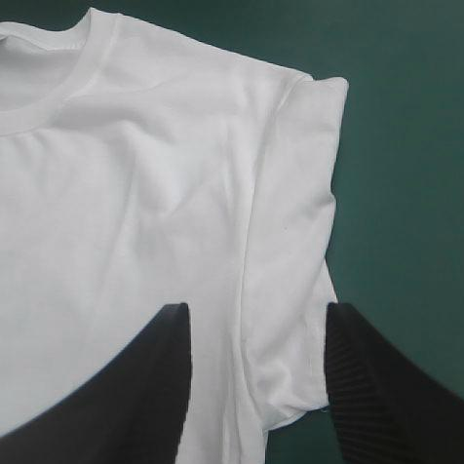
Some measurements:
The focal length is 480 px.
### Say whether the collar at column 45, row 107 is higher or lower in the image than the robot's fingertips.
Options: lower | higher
higher

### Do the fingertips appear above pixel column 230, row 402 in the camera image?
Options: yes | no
yes

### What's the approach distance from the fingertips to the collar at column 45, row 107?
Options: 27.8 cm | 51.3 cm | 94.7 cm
27.8 cm

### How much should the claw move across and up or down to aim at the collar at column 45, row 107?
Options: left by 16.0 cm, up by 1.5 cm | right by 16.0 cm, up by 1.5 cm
left by 16.0 cm, up by 1.5 cm

